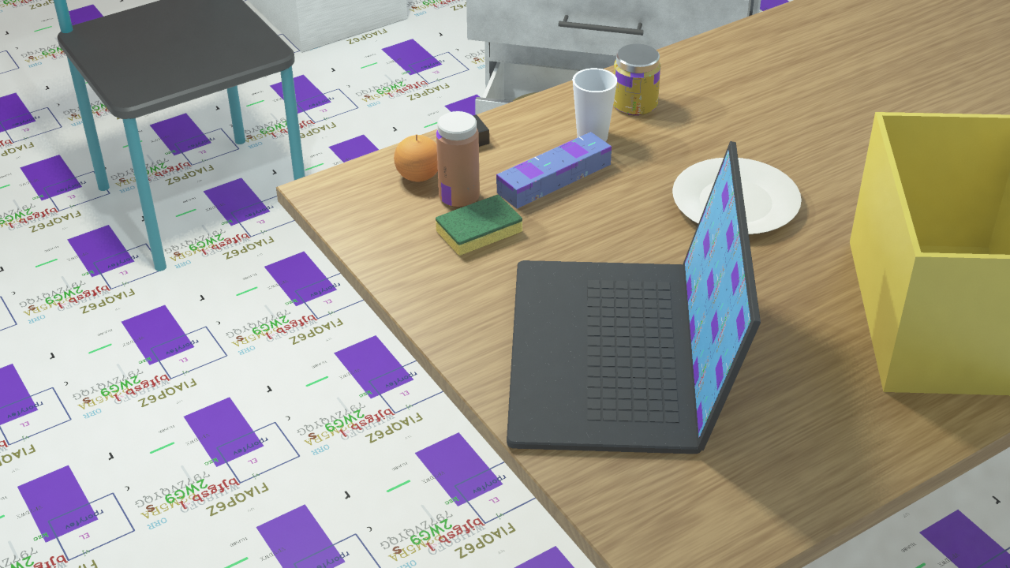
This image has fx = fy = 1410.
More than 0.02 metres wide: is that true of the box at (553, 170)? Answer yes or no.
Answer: yes
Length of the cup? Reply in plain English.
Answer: I'd say 0.1 metres.
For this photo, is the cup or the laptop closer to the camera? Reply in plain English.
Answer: It looks like the laptop is nearer.
